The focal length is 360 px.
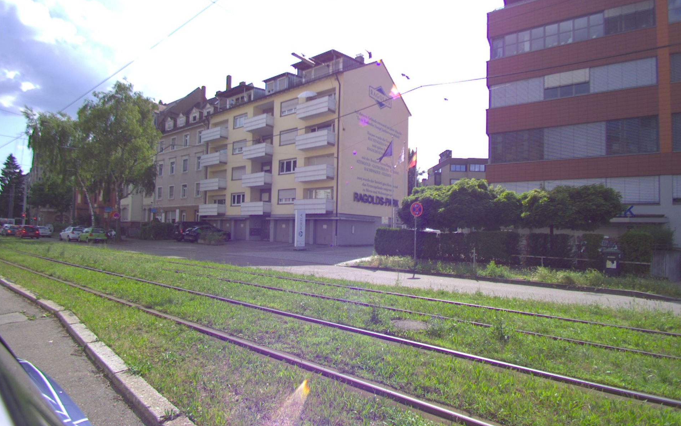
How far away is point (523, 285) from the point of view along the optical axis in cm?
1228

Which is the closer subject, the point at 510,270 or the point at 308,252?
the point at 510,270

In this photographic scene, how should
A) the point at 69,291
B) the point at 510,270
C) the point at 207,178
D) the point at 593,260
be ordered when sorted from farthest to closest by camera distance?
the point at 207,178
the point at 593,260
the point at 510,270
the point at 69,291

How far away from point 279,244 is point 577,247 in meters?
24.2

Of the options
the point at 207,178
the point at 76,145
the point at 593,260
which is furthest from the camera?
the point at 207,178

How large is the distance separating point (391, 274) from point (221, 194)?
30.7 m

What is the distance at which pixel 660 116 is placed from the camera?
25525 millimetres

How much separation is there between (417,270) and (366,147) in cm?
2008

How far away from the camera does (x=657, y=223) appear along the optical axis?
26324mm

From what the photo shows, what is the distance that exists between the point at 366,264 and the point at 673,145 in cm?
2434

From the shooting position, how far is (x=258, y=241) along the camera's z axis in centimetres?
3775

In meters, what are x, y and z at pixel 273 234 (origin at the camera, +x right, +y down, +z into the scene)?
(-6.59, 2.06, 34.80)

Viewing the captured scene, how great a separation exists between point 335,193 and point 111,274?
68.7 feet

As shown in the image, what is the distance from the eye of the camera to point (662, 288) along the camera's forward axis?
35.1 ft

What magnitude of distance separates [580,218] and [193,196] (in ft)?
133

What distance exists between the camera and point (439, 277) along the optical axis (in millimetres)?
13515

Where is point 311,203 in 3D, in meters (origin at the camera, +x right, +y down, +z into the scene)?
(-2.46, -0.75, 30.42)

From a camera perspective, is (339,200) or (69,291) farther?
(339,200)

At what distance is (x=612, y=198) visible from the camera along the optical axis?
1531cm

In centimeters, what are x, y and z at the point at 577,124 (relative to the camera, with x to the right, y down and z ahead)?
(1848, -671, 2818)

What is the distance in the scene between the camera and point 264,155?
113 ft

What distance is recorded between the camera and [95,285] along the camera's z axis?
27.4 ft

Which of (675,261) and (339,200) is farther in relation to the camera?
(339,200)
